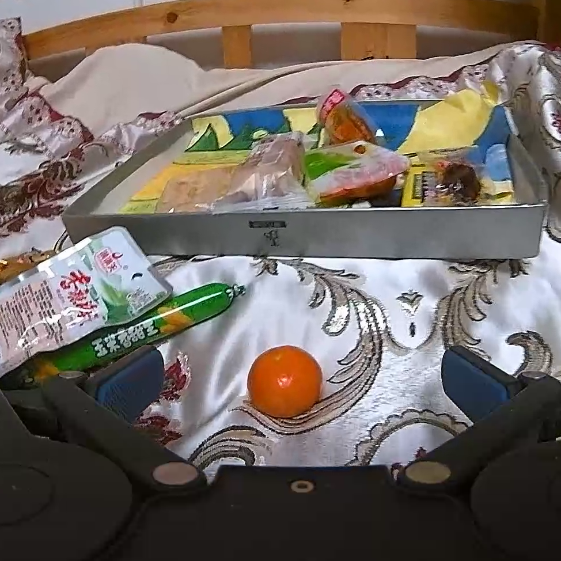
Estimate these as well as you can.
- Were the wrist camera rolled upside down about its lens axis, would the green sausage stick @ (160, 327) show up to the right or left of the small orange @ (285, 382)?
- right
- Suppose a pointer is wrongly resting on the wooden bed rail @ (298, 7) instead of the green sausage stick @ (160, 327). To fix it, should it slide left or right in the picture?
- left
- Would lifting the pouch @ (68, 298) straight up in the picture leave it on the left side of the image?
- yes
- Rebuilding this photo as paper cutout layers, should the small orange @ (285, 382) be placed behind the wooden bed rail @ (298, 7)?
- no
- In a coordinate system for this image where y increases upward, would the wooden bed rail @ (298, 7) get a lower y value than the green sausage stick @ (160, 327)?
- no
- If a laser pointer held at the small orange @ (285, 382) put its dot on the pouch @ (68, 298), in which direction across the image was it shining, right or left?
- left
